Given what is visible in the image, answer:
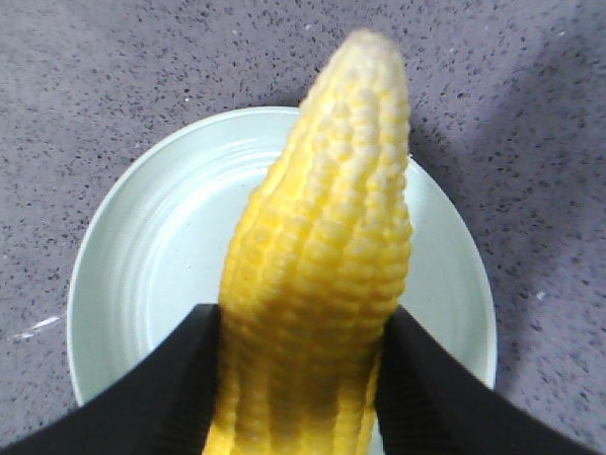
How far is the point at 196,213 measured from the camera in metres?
0.249

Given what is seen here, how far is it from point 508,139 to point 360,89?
151mm

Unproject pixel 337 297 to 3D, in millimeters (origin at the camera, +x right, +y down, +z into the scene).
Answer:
(7, 14, 101)

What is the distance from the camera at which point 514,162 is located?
22.4cm

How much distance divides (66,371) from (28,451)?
0.760 ft

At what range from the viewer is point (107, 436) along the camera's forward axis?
2.62 inches

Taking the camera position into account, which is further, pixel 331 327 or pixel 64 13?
pixel 64 13

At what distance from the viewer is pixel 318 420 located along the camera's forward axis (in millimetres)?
107

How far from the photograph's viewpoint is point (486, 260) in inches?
8.83

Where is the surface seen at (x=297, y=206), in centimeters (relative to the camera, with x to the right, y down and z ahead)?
(-0.1, -0.4, 10.0)

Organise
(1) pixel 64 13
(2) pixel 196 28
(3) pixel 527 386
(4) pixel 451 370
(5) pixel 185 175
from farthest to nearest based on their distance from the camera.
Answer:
1. (1) pixel 64 13
2. (2) pixel 196 28
3. (5) pixel 185 175
4. (3) pixel 527 386
5. (4) pixel 451 370

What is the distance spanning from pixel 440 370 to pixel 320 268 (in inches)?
1.12

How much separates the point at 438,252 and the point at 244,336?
12.6 cm

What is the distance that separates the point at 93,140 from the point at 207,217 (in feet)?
0.287

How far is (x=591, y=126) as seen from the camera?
0.714 ft

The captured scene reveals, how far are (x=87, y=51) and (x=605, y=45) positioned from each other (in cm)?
26.3

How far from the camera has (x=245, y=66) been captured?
0.260 metres

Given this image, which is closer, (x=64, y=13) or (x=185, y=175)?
(x=185, y=175)

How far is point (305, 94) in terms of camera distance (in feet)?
0.820

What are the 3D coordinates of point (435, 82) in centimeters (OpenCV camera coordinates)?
(6.2, -6.8, 23.5)

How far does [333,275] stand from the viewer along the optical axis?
0.100m

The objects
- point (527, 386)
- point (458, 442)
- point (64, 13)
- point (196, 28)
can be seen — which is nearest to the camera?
point (458, 442)

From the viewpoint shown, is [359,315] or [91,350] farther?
[91,350]
